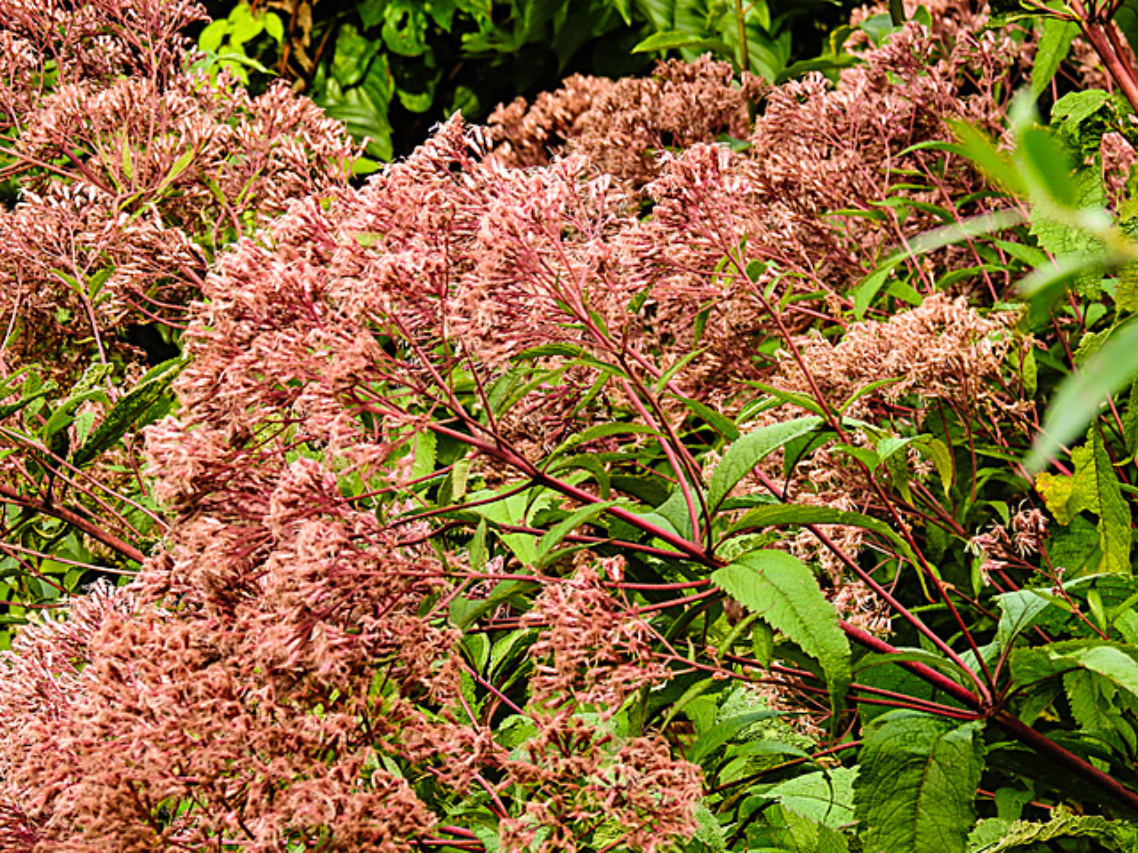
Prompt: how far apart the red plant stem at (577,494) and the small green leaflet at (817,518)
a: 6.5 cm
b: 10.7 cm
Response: b

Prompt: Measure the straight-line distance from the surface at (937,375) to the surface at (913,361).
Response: 2.4 cm

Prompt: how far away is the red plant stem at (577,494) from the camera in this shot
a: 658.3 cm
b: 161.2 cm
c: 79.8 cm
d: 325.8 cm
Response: c

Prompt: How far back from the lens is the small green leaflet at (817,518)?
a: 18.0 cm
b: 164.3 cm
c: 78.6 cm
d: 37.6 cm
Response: c

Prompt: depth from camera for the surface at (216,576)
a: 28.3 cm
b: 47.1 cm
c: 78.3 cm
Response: c

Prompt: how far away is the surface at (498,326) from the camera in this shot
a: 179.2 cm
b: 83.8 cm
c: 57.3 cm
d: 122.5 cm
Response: b

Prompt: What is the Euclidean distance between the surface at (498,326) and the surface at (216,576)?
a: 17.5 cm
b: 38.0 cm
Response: a

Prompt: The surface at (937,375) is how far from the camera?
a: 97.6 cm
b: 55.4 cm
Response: a

